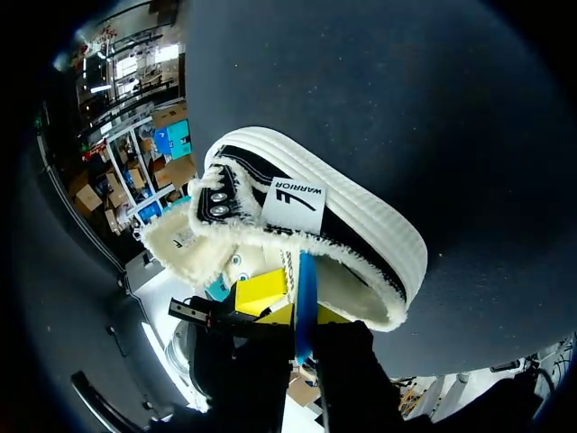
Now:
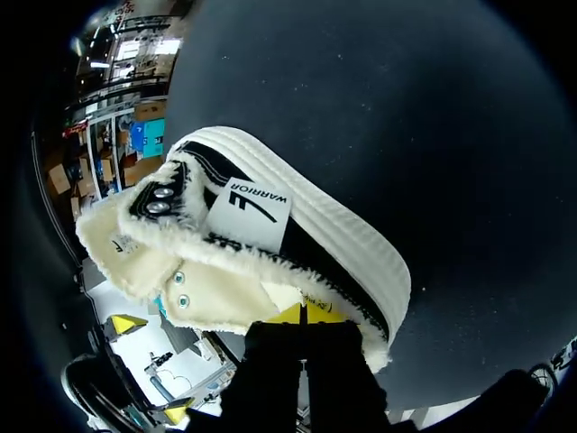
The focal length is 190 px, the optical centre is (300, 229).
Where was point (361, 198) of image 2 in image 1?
[381, 181]
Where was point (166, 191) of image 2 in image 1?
[220, 195]
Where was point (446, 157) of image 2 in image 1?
[448, 142]
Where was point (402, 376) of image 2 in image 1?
[432, 340]
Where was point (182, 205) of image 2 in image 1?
[239, 205]
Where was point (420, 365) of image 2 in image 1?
[446, 329]
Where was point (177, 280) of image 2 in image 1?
[234, 262]
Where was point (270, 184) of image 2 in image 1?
[305, 179]
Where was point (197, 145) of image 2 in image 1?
[235, 149]
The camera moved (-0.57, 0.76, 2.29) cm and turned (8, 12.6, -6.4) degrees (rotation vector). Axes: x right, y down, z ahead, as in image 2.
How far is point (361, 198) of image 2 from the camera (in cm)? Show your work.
Same point in image 1: (381, 181)
Lens distortion: too large to triangulate
Depth ≈ 9.9 cm
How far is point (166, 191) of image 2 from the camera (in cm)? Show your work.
Same point in image 1: (220, 195)
Lens distortion: too large to triangulate
Depth ≈ 8.1 cm
